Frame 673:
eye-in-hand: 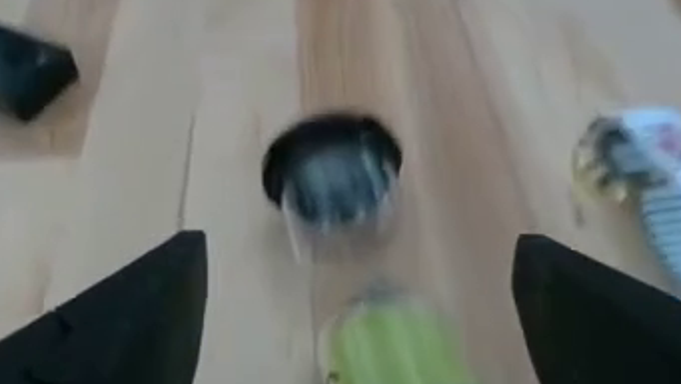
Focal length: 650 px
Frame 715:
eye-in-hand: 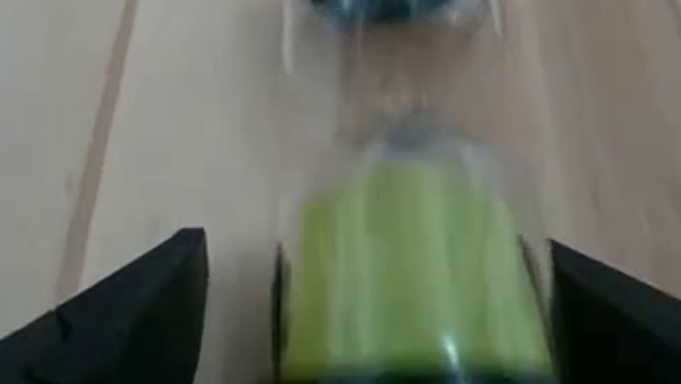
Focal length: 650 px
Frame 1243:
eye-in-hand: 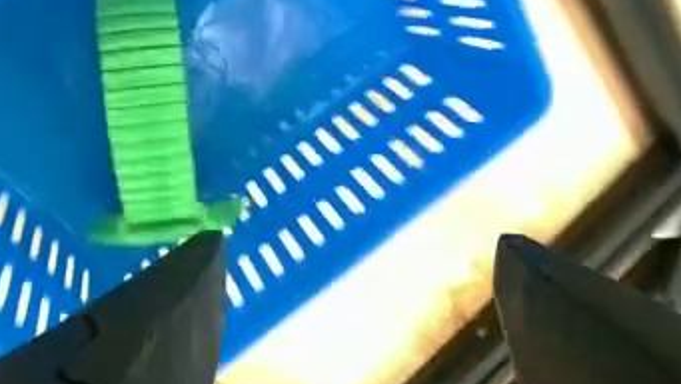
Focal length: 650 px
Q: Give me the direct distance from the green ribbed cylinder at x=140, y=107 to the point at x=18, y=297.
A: 5.7 cm
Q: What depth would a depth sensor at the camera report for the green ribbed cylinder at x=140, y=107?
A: 15.2 cm
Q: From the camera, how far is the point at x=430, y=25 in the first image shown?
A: 29.7 cm
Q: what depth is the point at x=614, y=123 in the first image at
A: 22.9 cm
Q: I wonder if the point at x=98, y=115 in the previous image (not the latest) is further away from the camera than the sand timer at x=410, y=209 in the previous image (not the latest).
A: Yep
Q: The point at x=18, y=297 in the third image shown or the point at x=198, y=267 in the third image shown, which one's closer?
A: The point at x=198, y=267 in the third image shown
